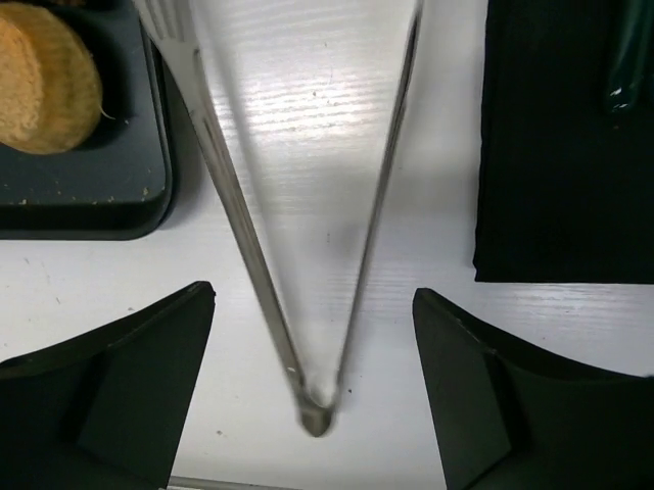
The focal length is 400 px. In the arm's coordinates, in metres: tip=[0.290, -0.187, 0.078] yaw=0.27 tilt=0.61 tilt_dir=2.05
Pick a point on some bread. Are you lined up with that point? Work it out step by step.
Bread: pixel (51, 87)
Going straight down, the gripper lands at: (334, 243)
Offset right in the picture ≈ -0.124 m
Offset up in the picture ≈ 0.076 m
Picture right, in the arm's axes = (cos(yaw), sin(yaw)) = (cos(0.27), sin(0.27)) = (0.964, 0.267)
Picture up, in the arm's axes = (-sin(yaw), cos(yaw)) = (-0.267, 0.964)
Move = offset right × picture right + offset up × picture up = -0.124 × (0.964, 0.267) + 0.076 × (-0.267, 0.964) = (-0.140, 0.040) m
Goal = tip + move = (0.290, -0.187) + (-0.140, 0.040) = (0.150, -0.147) m
Length of the move = √((-0.140)² + 0.040²) = 0.146 m
Lined up (within 0.02 m)? 0.146 ≥ 0.02, so no
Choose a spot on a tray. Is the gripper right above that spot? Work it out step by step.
Tray: pixel (105, 189)
Going straight down, the gripper lands at: (334, 243)
Offset right in the picture ≈ -0.132 m
Offset up in the picture ≈ 0.025 m
Picture right, in the arm's axes = (cos(yaw), sin(yaw)) = (cos(0.27), sin(0.27)) = (0.964, 0.267)
Picture up, in the arm's axes = (-sin(yaw), cos(yaw)) = (-0.267, 0.964)
Move = offset right × picture right + offset up × picture up = -0.132 × (0.964, 0.267) + 0.025 × (-0.267, 0.964) = (-0.134, -0.011) m
Goal = tip + move = (0.290, -0.187) + (-0.134, -0.011) = (0.156, -0.198) m
Length of the move = √((-0.134)² + (-0.011)²) = 0.134 m
Lined up (within 0.02 m)? 0.134 ≥ 0.02, so no
